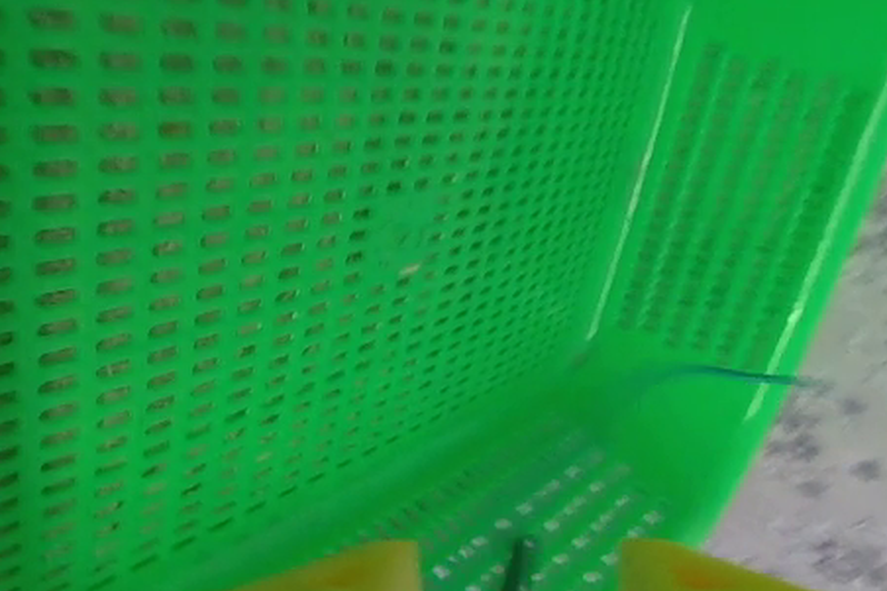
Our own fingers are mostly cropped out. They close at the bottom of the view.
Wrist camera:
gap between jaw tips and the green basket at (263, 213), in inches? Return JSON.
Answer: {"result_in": 4.7}
